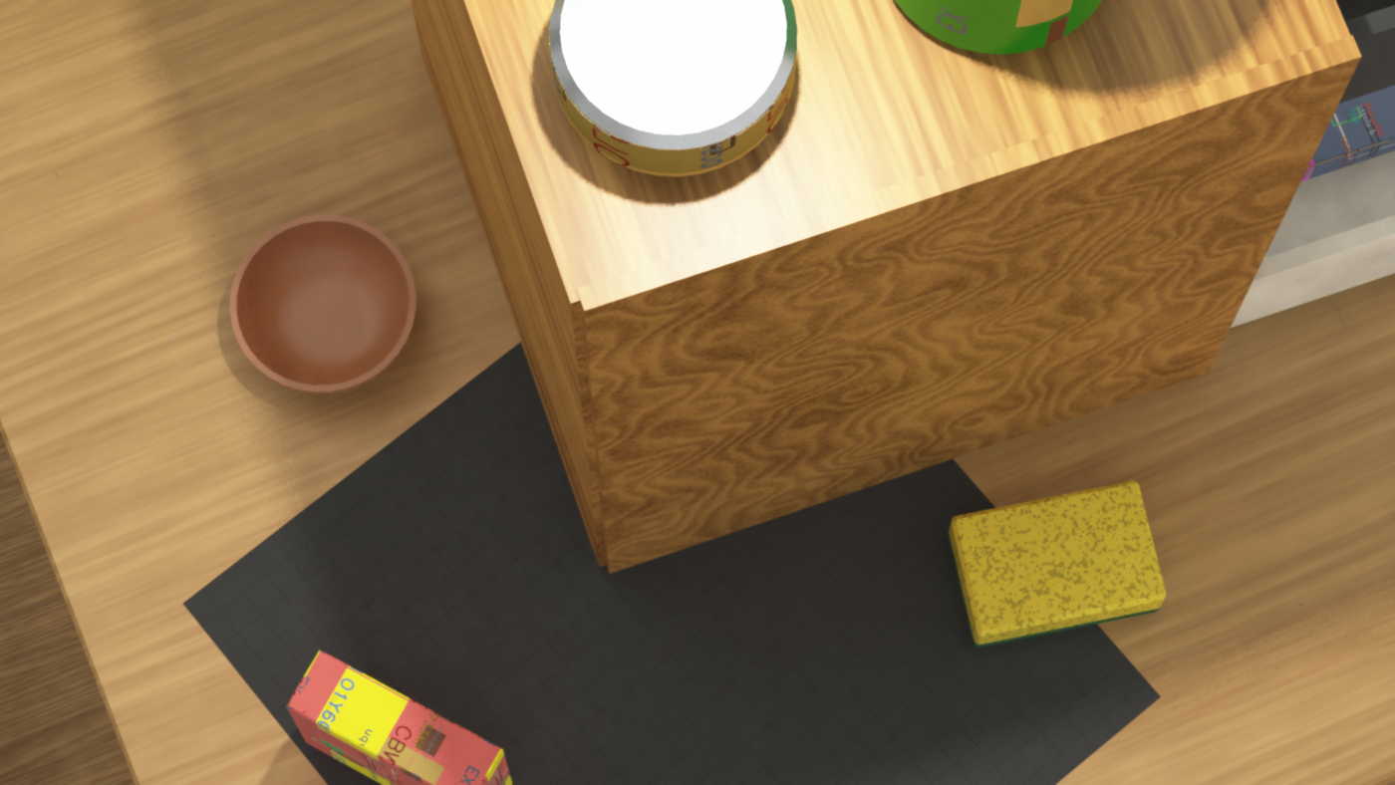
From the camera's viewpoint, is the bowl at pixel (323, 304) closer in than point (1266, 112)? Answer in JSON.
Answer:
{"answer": false}
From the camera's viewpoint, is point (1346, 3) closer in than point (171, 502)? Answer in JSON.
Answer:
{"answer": true}
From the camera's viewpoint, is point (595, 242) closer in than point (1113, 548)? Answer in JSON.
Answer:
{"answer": true}
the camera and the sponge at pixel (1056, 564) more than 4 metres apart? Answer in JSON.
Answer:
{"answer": false}
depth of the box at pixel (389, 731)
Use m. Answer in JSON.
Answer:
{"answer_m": 1.47}
